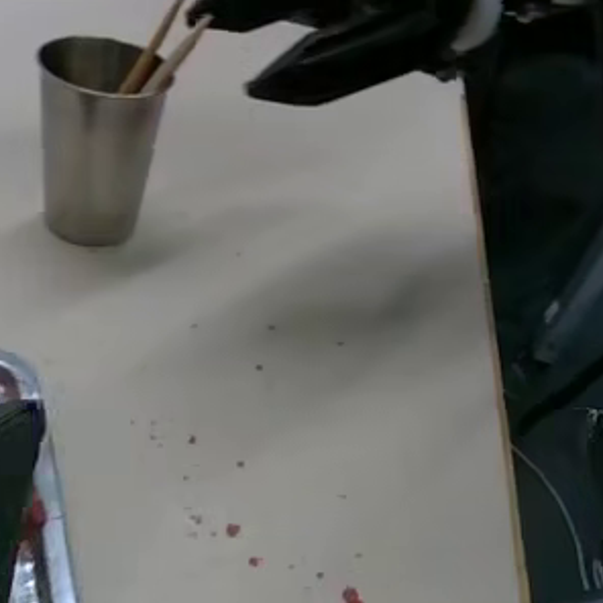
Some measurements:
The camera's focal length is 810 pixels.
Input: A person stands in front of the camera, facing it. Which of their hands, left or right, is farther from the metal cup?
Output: Left
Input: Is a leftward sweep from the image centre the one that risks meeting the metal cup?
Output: Yes
